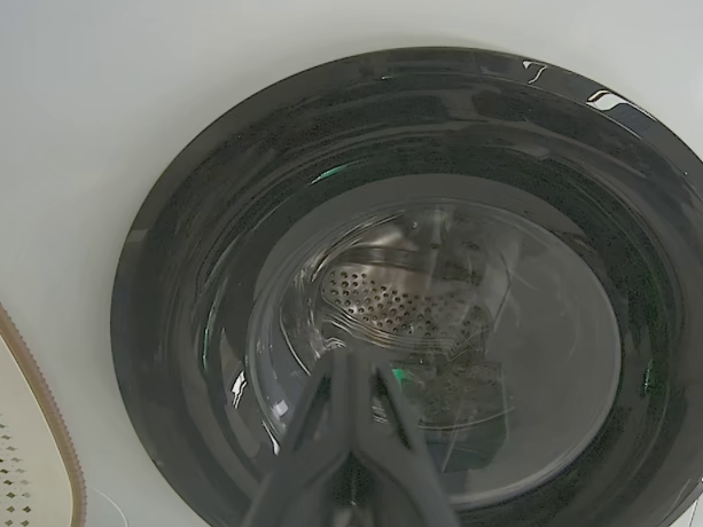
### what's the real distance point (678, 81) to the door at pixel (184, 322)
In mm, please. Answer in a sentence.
Measured point to point, point (678, 81) and the door at pixel (184, 322) are 346 millimeters apart.

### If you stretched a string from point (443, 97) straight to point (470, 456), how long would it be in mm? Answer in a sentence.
Going straight from point (443, 97) to point (470, 456) covers 324 millimeters.

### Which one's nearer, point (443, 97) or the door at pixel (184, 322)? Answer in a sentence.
From the camera's viewpoint, the closer of point (443, 97) and the door at pixel (184, 322) is point (443, 97).

